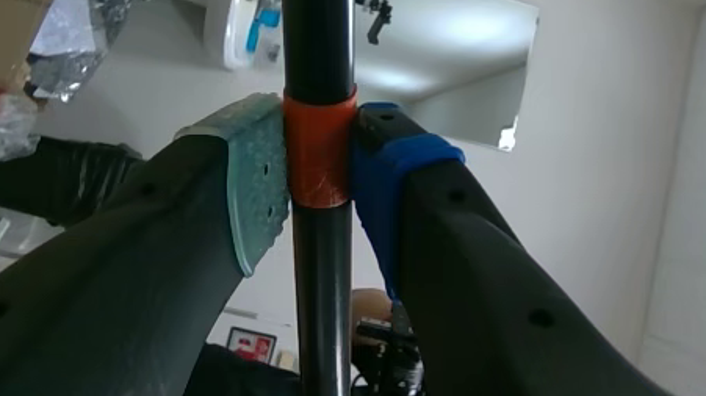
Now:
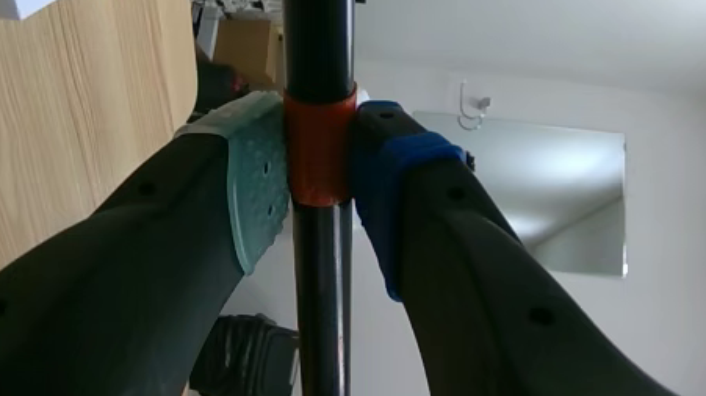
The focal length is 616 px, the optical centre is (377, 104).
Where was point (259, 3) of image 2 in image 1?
out of view
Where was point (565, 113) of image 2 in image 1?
out of view
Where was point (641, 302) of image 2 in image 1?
[519, 177]
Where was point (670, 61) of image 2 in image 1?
out of view
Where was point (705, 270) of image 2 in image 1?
[585, 153]
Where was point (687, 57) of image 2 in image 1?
out of view
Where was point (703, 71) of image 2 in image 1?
out of view
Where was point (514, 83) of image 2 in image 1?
out of view
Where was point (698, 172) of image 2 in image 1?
[601, 59]
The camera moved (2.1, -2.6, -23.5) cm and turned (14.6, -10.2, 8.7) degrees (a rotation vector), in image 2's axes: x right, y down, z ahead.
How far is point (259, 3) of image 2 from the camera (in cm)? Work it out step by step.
In image 1: out of view, so can't triangulate
Depth by eye ≈ 207.9 cm
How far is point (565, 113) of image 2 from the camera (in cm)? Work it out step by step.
In image 1: out of view, so can't triangulate
Depth by eye ≈ 265.0 cm
